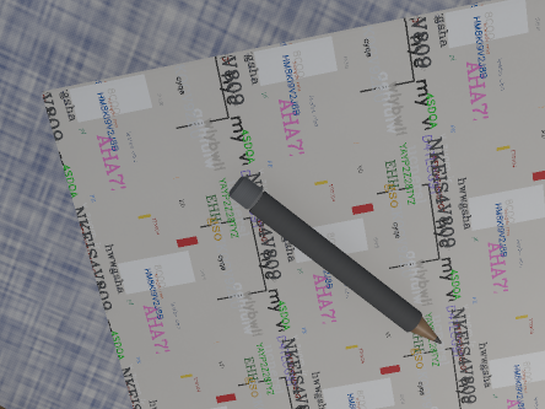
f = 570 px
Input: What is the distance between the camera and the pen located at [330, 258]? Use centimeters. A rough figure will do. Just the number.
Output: 18
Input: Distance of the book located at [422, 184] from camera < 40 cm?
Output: Yes
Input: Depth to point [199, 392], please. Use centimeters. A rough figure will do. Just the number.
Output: 20
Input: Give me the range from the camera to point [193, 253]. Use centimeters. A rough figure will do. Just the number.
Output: 19
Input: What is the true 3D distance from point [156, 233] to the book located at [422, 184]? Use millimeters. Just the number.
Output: 89
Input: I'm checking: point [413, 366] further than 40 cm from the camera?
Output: No
